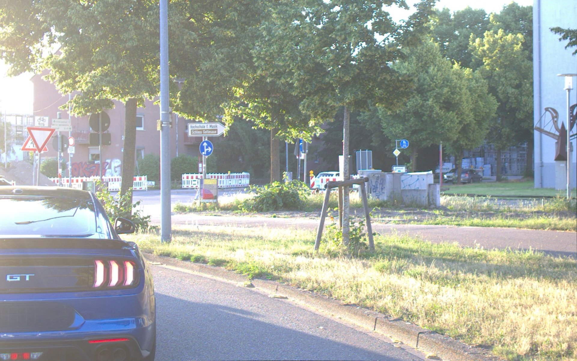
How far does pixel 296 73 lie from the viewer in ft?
53.1

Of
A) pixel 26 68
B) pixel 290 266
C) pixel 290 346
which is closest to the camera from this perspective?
pixel 290 346

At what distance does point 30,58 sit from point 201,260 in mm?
10325

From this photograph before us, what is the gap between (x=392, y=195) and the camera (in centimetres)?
3555

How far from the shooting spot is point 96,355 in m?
6.48

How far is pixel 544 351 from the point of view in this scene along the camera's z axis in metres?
8.19

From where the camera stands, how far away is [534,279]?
14.1m

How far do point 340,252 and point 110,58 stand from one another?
299 inches

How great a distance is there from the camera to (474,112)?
72.5 m

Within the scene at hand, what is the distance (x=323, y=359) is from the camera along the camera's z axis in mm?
8769

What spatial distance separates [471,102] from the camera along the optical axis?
72.1m

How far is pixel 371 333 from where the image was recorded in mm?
9994

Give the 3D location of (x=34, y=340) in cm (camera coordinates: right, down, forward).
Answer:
(-157, 101, 640)

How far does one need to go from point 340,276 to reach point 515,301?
2.96 metres

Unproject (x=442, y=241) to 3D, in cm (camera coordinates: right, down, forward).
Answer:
(322, 132, 2134)

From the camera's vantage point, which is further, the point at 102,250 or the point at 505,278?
the point at 505,278

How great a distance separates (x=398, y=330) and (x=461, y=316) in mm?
763

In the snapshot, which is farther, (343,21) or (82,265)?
(343,21)

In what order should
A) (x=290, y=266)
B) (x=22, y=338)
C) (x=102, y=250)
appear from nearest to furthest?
1. (x=22, y=338)
2. (x=102, y=250)
3. (x=290, y=266)

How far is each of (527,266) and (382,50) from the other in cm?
385

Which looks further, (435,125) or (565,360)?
(435,125)

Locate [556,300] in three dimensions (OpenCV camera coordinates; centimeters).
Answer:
(298, 136, 1137)

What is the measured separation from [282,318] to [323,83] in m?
5.90
